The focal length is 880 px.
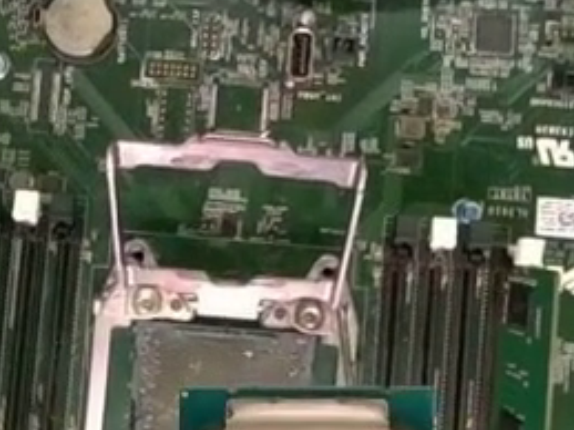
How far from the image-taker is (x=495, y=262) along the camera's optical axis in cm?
25.5

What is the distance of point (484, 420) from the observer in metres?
0.256

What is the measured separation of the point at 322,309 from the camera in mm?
254

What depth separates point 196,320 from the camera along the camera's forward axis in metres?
0.254

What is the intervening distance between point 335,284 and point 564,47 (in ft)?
0.322

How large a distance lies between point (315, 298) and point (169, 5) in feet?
0.313

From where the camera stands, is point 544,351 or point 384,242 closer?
point 544,351

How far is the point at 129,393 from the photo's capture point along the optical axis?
0.255 m

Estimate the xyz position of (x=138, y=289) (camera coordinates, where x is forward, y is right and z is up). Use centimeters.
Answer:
(25.1, -4.2, -2.1)

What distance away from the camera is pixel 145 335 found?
0.253 metres

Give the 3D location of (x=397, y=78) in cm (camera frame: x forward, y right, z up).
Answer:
(26.0, 3.3, 4.0)

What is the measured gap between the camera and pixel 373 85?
0.851 ft

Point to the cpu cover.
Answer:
[227,162]

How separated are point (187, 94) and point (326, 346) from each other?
0.084 meters

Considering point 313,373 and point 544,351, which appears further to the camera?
point 313,373

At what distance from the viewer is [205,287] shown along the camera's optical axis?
0.826 ft

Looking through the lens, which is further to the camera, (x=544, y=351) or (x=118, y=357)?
(x=118, y=357)

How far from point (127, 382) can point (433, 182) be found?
0.105m
